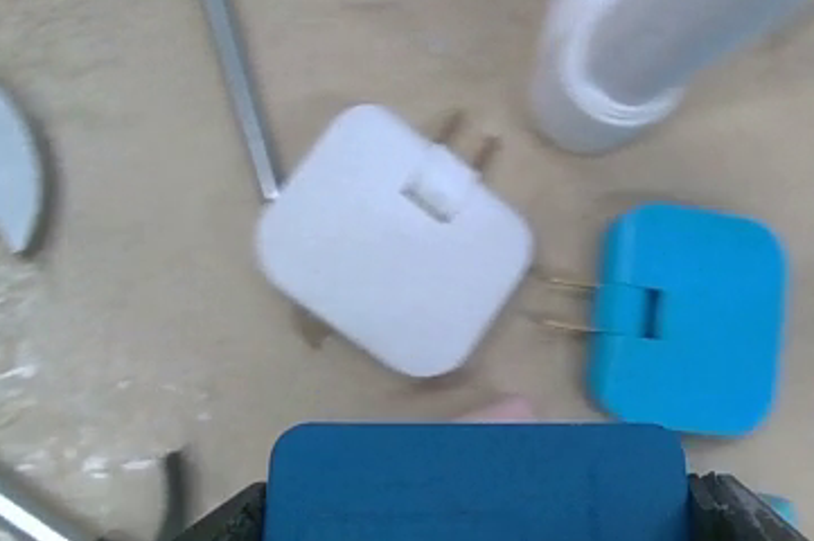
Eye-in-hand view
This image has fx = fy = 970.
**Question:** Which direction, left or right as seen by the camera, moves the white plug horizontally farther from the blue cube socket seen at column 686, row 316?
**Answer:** Left.

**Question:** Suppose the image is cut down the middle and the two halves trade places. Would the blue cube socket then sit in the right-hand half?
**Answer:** No.

